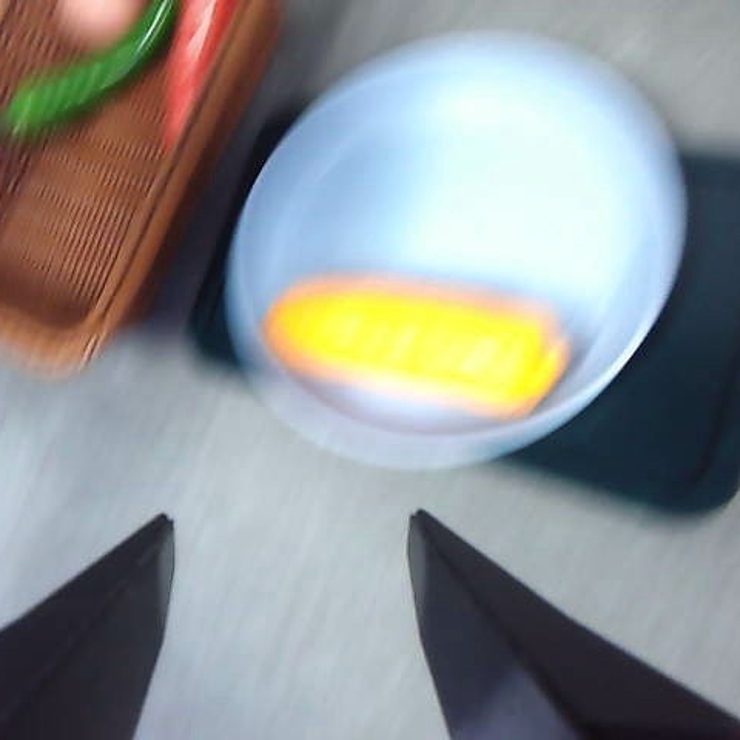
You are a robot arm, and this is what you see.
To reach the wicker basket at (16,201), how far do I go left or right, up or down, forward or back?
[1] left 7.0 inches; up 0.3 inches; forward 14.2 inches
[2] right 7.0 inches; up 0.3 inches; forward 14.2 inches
1
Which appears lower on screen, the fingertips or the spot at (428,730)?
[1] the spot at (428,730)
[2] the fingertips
1
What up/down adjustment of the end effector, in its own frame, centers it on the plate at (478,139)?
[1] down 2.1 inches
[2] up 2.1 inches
2
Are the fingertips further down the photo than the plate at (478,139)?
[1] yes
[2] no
1
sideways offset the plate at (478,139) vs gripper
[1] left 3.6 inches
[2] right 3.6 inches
2
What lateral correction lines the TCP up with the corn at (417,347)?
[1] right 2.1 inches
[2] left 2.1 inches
1
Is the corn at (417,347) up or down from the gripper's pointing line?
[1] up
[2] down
2
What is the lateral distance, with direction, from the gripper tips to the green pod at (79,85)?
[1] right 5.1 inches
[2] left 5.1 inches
2
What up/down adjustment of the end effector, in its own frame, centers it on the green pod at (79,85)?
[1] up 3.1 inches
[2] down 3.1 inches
1
